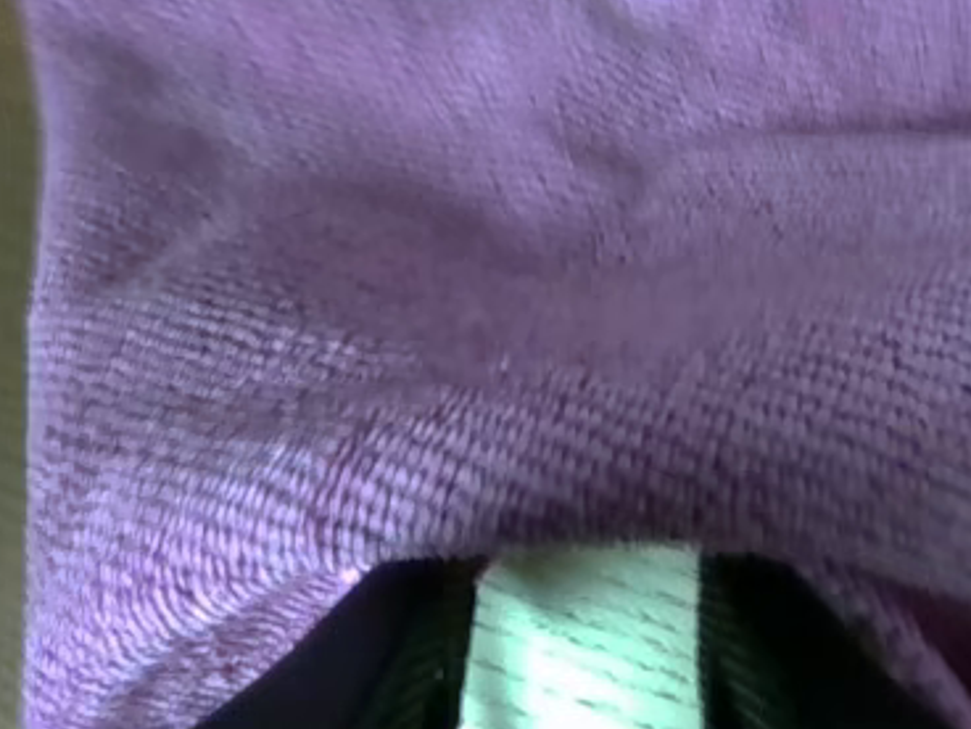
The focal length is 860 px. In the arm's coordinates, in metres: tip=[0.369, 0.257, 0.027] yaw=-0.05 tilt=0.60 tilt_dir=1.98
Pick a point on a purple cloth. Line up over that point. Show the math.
Purple cloth: pixel (745, 170)
Spot straight below the gripper: (660, 512)
Error right in the picture ≈ 0.014 m
Error up in the picture ≈ 0.053 m
Picture right, in the arm's axes = (cos(yaw), sin(yaw)) = (cos(-0.05), sin(-0.05)) = (0.999, -0.050)
Picture up, in the arm's axes = (-sin(yaw), cos(yaw)) = (0.050, 0.999)
Move = error right · picture right + error up · picture up = 0.014 · (0.999, -0.050) + 0.053 · (0.050, 0.999) = (0.017, 0.052) m
Target = tip + move = (0.369, 0.257) + (0.017, 0.052) = (0.386, 0.309) m
Length of the move = √(0.017² + 0.052²) = 0.055 m
Already lined up (within 0.02 m)? 0.055 ≥ 0.02, so no
